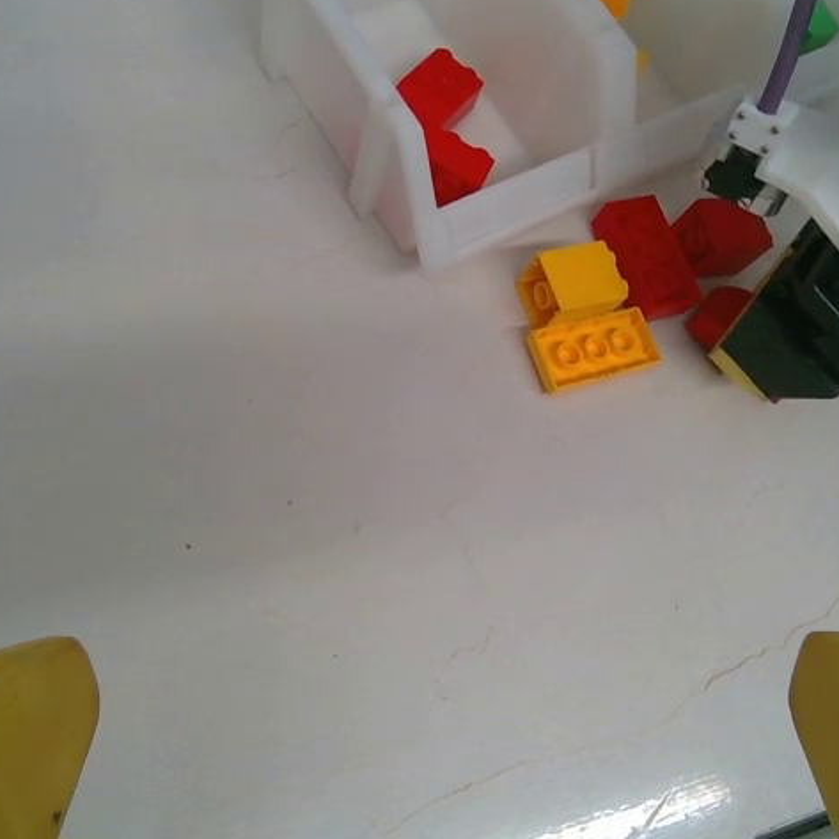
[request] Hey, is the yellow lego near (584,352) off to the right of your fingertips?
[reply] yes
[request] In the frame, is the red lego near (632,226) right or left of the jaws?
[reply] right
[request] To get the yellow lego near (584,352) onto the red lego near (632,226), is the required image direction down or up?
[reply] up
[request] Would the gripper fingertips overshoot the yellow lego near (584,352) given a forward move of 100 mm?
[reply] no
